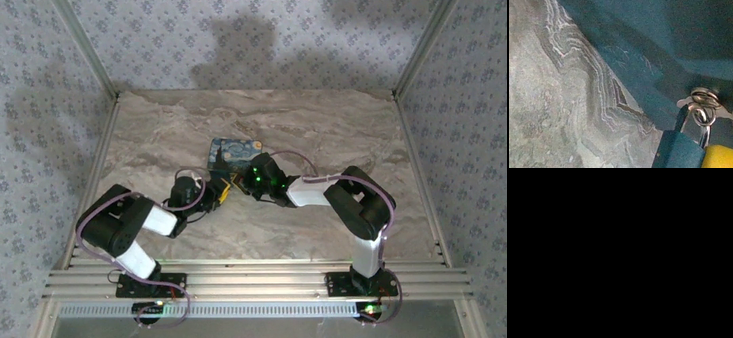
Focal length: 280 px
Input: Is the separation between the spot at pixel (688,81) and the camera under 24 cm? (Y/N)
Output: Y.
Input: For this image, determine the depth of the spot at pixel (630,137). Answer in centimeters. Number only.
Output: 15.9
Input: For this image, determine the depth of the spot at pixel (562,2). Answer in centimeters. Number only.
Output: 9.0
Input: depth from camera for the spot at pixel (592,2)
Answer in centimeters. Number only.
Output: 8.3
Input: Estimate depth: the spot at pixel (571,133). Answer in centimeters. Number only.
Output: 11.2
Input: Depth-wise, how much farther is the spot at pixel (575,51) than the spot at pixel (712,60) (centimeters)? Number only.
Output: 2.3
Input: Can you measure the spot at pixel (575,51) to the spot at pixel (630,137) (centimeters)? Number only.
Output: 7.4
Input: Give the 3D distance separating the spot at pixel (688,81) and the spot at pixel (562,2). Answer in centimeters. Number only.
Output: 5.0
